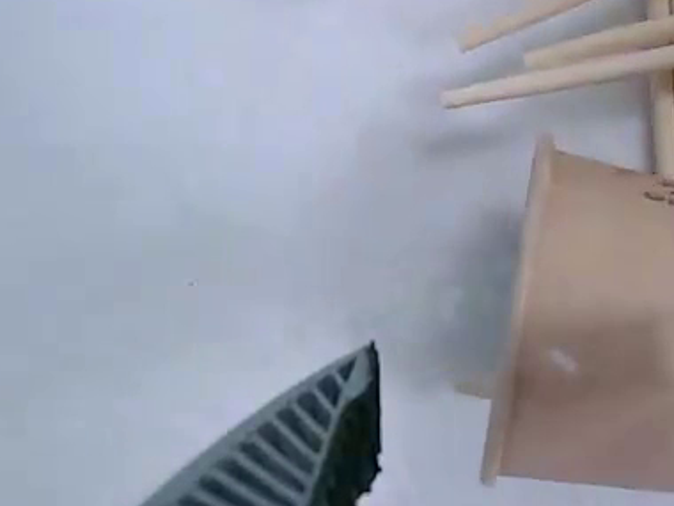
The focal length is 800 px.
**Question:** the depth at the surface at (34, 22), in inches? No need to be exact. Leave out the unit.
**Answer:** 9

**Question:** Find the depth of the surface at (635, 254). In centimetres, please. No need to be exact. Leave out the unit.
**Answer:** 14

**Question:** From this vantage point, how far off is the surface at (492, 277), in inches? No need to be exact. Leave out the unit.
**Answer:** 8

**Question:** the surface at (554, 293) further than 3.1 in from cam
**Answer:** Yes.

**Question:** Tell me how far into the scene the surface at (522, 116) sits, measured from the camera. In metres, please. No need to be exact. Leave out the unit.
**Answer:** 0.19

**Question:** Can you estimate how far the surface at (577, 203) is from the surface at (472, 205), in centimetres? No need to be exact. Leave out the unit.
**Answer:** 6

